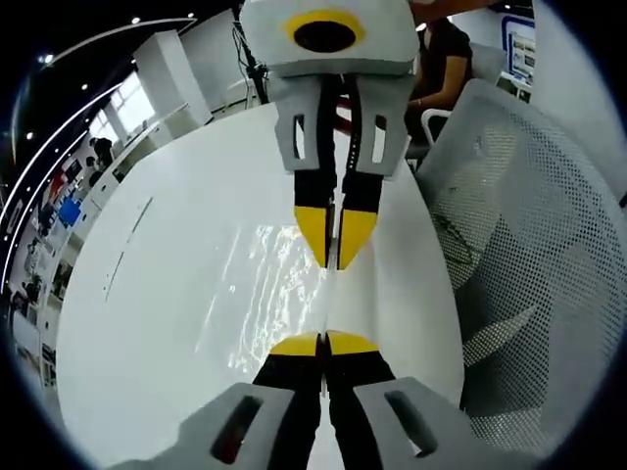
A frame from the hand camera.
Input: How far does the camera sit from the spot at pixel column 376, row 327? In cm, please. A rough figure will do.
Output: approximately 16cm
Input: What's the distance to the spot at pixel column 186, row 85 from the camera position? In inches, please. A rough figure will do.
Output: approximately 96in
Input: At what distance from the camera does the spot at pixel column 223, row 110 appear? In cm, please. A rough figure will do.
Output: approximately 349cm
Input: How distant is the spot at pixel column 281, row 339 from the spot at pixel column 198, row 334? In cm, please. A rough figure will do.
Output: approximately 10cm
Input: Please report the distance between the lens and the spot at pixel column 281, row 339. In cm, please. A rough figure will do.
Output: approximately 17cm
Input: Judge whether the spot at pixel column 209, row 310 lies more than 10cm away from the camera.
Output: yes
